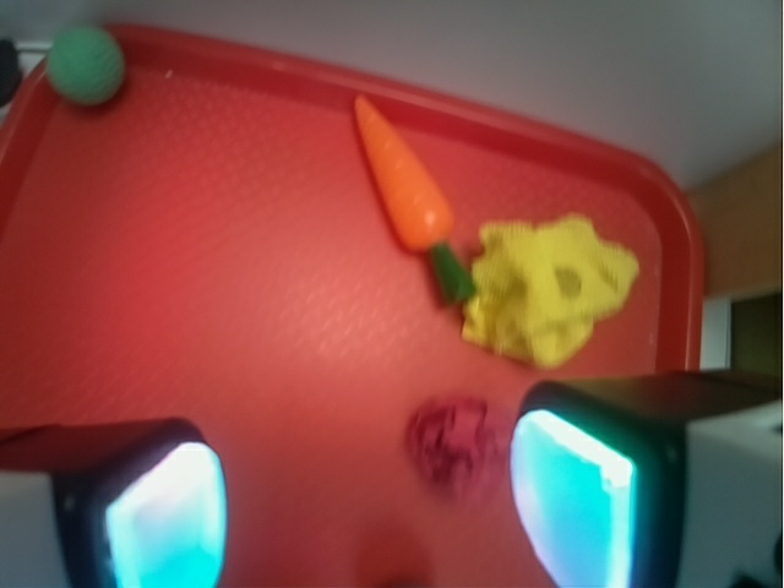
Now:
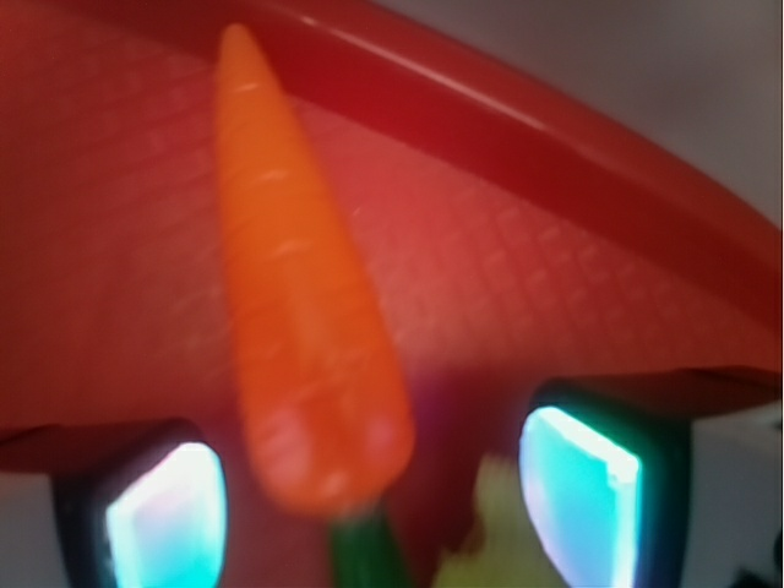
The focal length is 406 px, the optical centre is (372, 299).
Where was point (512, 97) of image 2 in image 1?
[465, 109]
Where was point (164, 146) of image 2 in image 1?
[334, 149]
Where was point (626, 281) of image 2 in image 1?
[527, 174]
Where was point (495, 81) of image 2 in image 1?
[457, 105]
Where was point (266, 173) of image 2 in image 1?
[386, 147]
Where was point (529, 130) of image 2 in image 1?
[473, 120]
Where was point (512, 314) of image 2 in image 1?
[482, 193]
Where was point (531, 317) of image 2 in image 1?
[489, 193]
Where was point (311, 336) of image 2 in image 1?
[415, 191]
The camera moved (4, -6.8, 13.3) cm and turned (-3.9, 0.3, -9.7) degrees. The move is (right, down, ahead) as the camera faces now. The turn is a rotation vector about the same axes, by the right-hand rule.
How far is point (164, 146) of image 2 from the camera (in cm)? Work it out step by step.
In image 1: (334, 149)
Lens distortion: small
Corrected for the turn = (334, 149) rotated by (3.9, -0.3, 9.7) degrees = (360, 112)
Shift in x = 360 - 164 = 196 px
Pixels from centre = 360 - 372 = -12 px
Depth = (focal length × move right - pixels from centre × move ahead) / shift = (406 × 4 - (-12) × 13.3) / 196 = (1624 - (-159.6)) / 196 = 1783.6 / 196 = 9.1 cm
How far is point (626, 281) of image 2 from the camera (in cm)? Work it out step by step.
In image 1: (527, 174)
Lens distortion: too large to triangulate
Estimated depth ≈ 9.8 cm
